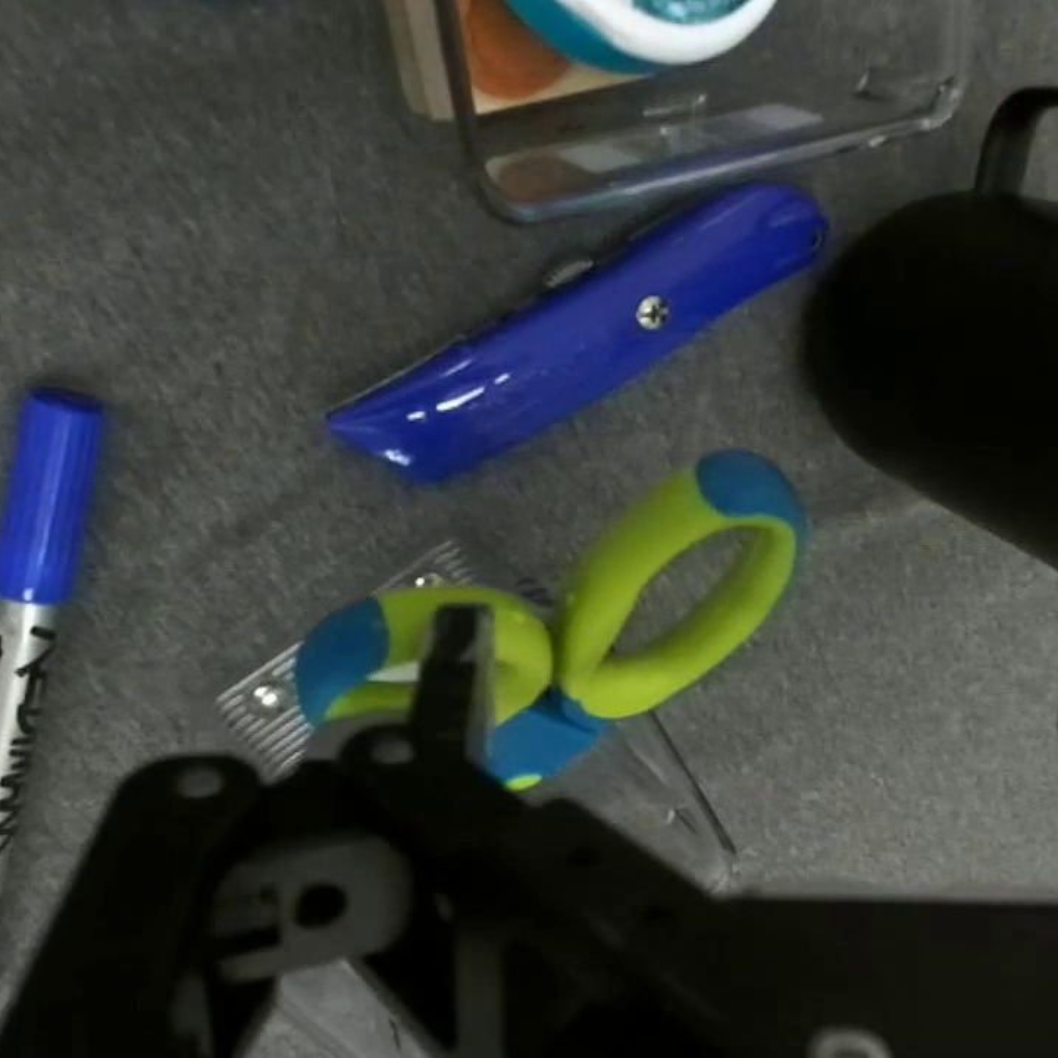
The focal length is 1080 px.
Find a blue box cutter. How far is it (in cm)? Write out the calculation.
Position in the image: (591, 347)
Edges: (376, 458), (814, 201)
Apparent size = sqrt((814 - 376)^2 + (458 - 201)^2) = 508 px
True size ≈ 13.1 cm
Distance from the camera = focal length * true size / apparent size = 1080 * 13.1 / 508 = 27.9 cm
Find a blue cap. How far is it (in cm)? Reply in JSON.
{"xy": [49, 500], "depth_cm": 22.7}
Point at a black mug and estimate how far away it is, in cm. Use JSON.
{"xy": [973, 338], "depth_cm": 25.0}
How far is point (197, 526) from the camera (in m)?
0.259
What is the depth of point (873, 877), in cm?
43.6
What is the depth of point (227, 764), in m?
0.109
